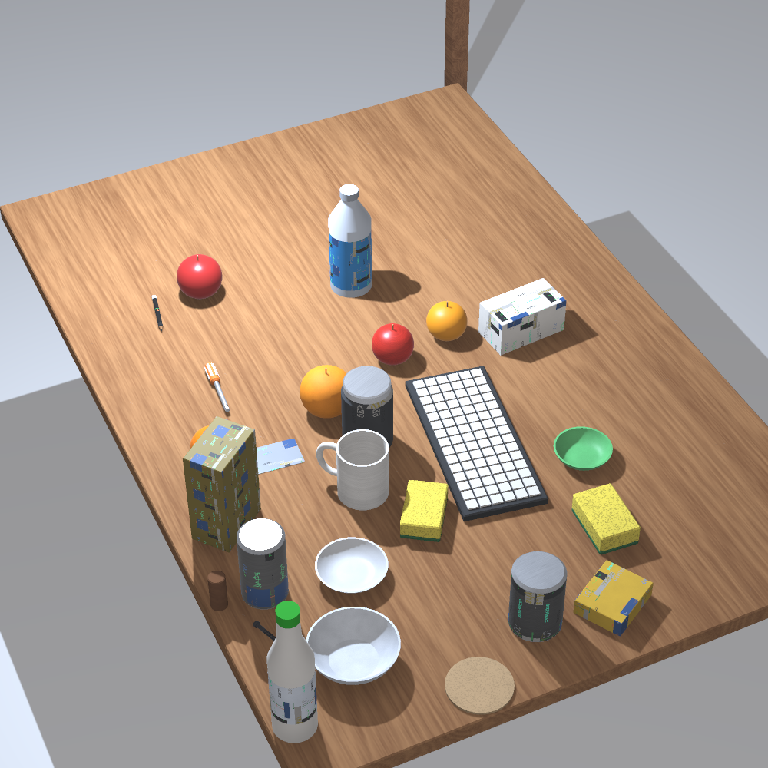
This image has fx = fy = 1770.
what's the real distance the can at pixel <263, 563> to the jar at pixel <368, 402>
(in centimetres) A rough figure will do. Say it as you would aloud. thirty-three centimetres
How far off is the can at pixel <263, 563> from whoever took this picture, in centimetres? A rough figure will do. Say it as you would aloud. two hundred thirty-eight centimetres
Please report the distance between the lens and the cylinder at pixel <217, 590>. (in centimetres) A rough figure will do. Say it as you would aloud. two hundred forty-two centimetres
What's the range from the camera to the point at <271, 325>, in centimetres? A rough figure will do. Say it as you would aloud. two hundred eighty-nine centimetres
What's the distance to the screwdriver at pixel <216, 382> from the camera position, in centimetres? A rough figure will do. Say it as you would aloud. two hundred seventy-seven centimetres
What's the z-distance of the point at <491, 511> from the camera, in centimetres? A rough figure will do. Say it as you would aloud. two hundred fifty-seven centimetres
camera to the jar at pixel <368, 402> distance pls
(in centimetres) A rough figure will do. Say it as you would aloud. two hundred fifty-nine centimetres
